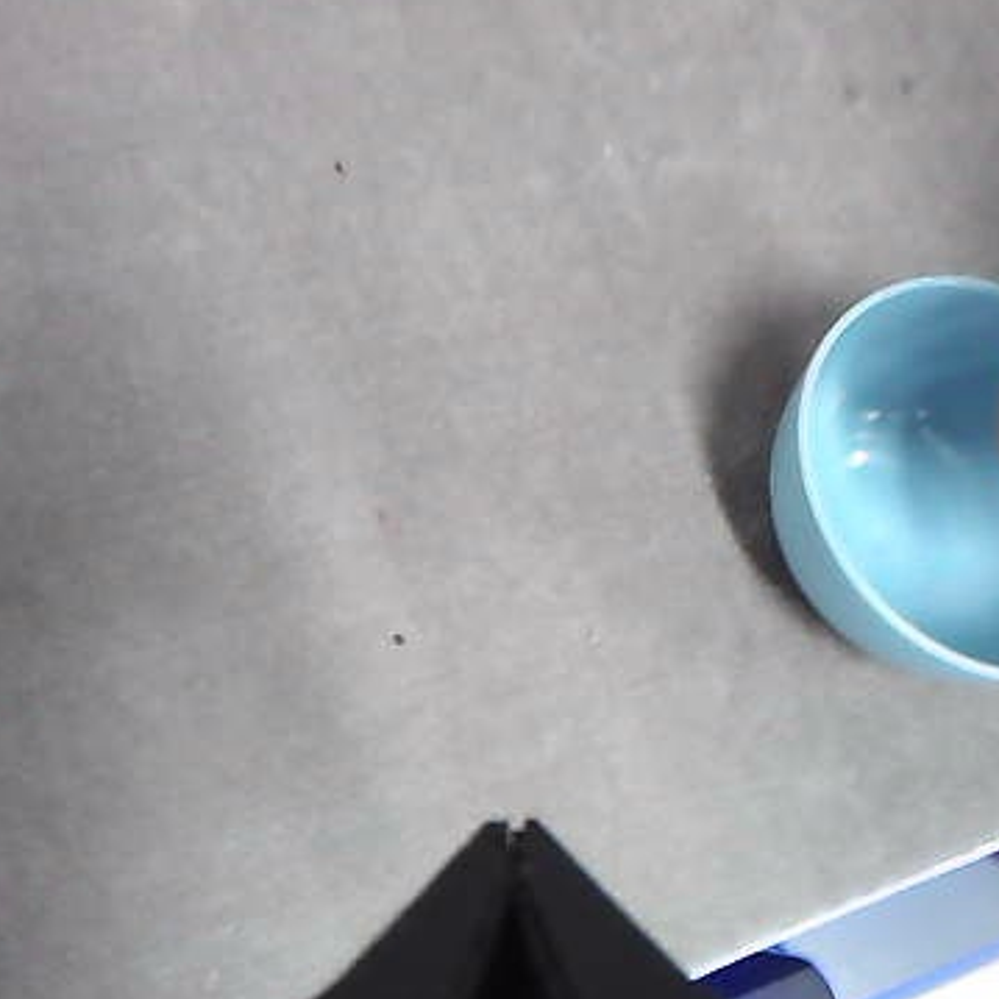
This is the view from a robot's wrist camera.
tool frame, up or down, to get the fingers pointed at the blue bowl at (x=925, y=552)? Move the gripper down.
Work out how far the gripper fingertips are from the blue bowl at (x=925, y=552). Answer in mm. Estimated at 314 mm.
